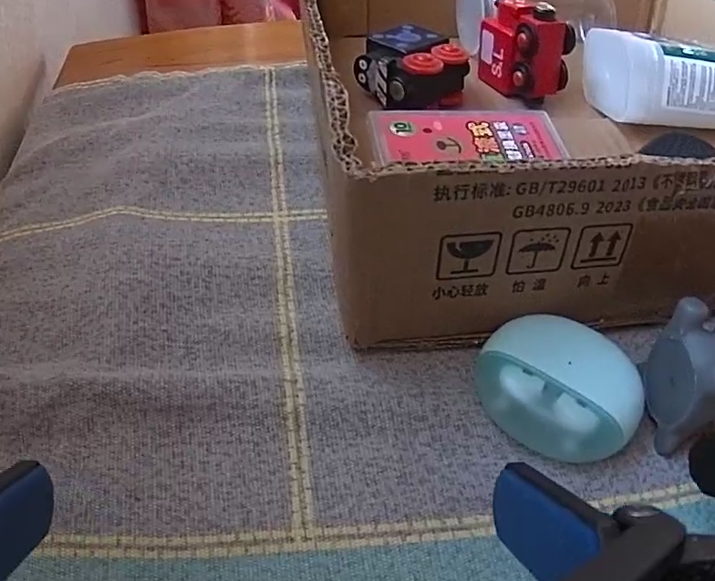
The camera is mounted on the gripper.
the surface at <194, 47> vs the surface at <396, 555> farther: The surface at <194, 47>
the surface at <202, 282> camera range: 26.3 centimetres
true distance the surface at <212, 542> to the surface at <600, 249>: 15.8 centimetres
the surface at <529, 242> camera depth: 21.6 centimetres
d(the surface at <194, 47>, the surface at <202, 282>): 23.6 centimetres
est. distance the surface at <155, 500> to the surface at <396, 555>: 7.7 centimetres
